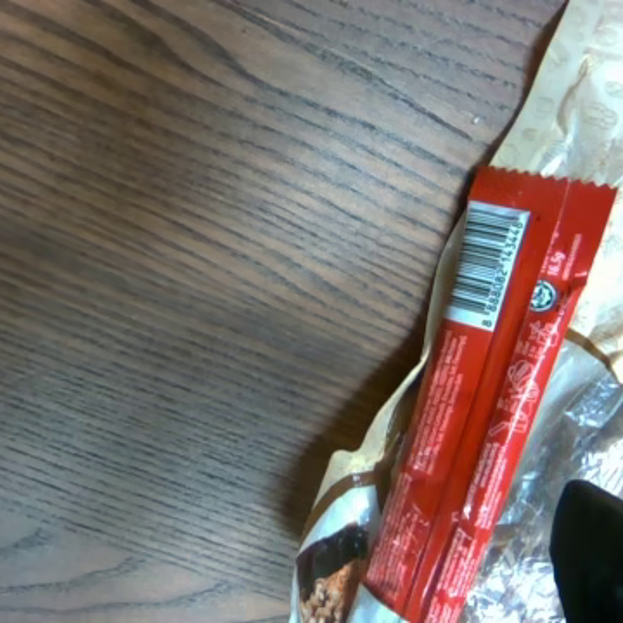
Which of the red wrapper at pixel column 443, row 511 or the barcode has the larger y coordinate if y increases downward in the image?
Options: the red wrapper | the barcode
the red wrapper
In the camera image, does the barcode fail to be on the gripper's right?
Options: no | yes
no
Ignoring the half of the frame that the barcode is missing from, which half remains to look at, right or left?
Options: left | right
right
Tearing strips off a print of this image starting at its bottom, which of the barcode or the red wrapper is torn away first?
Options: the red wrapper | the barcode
the red wrapper
